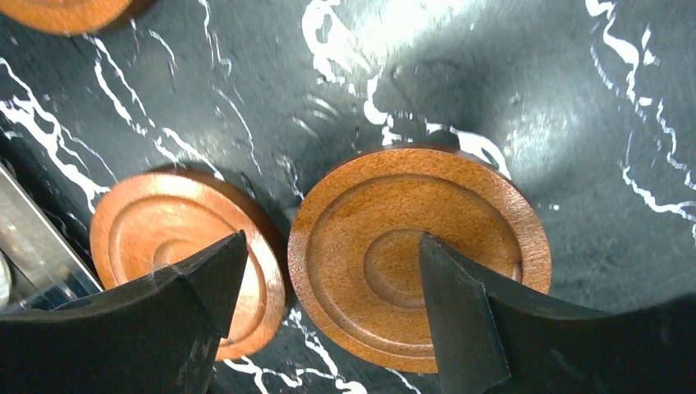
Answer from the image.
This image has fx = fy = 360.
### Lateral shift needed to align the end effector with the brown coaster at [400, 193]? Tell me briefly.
About 2.8 centimeters right.

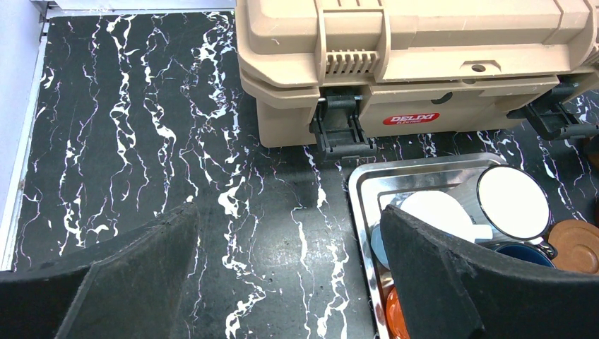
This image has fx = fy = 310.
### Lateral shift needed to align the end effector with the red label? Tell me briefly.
About 16.5 centimeters right.

